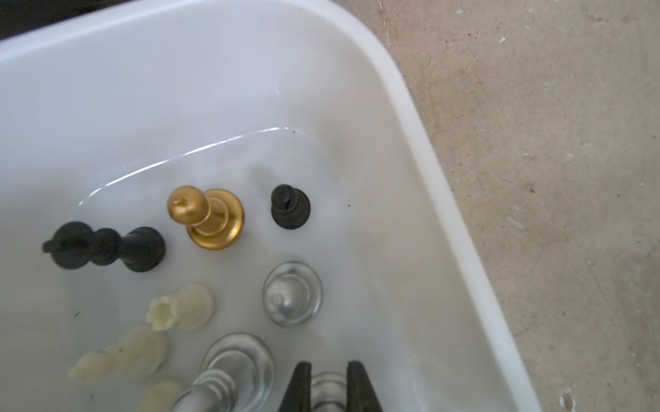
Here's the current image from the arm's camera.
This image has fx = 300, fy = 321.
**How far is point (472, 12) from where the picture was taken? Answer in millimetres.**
164 millimetres

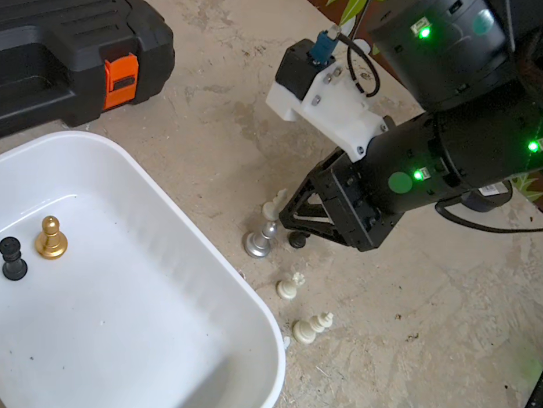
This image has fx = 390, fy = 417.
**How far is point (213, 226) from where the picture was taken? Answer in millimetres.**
378 millimetres

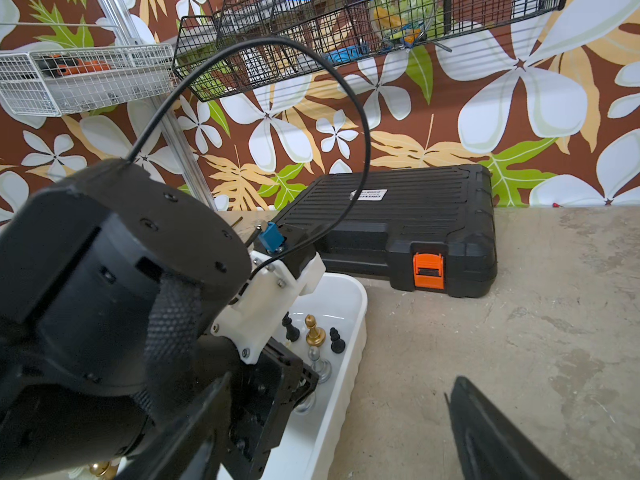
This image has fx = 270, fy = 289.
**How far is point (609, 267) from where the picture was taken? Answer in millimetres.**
317 millimetres

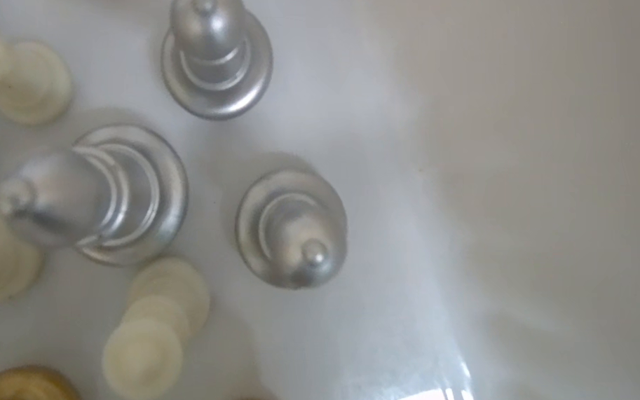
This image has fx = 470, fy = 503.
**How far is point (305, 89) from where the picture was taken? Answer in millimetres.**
114 millimetres

